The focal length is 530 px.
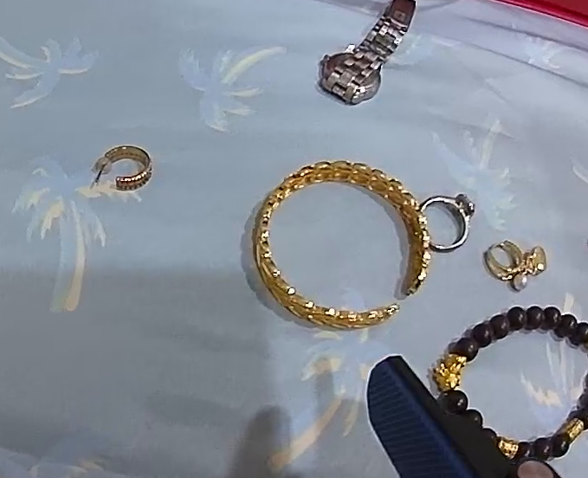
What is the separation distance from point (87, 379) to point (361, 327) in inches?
3.28

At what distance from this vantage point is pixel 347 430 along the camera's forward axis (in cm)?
14.9

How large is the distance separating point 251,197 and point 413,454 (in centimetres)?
10.6

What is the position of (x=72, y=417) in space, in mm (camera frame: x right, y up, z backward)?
(-60, -52, -135)

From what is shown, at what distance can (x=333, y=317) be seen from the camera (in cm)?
16.1

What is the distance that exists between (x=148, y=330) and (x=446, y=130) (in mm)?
140

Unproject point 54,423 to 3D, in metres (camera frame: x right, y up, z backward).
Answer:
(-0.064, -0.054, -0.133)

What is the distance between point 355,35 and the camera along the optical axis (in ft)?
0.75

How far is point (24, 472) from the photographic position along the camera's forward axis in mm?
124

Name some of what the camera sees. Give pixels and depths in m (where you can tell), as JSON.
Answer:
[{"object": "silver ring", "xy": [448, 217]}, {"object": "small gold hoop", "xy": [129, 171]}, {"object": "silver watch", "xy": [370, 53], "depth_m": 0.218}, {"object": "dark bead bracelet", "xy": [527, 384]}, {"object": "gold bangle", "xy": [335, 253]}]

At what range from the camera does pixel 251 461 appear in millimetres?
140

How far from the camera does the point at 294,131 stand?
7.70 inches

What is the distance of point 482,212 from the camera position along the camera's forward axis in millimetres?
194

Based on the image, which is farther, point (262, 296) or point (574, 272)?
point (574, 272)

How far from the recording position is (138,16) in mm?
213

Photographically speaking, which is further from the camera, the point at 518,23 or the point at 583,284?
the point at 518,23

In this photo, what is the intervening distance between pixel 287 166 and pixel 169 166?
0.04 m

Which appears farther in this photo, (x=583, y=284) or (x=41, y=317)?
(x=583, y=284)
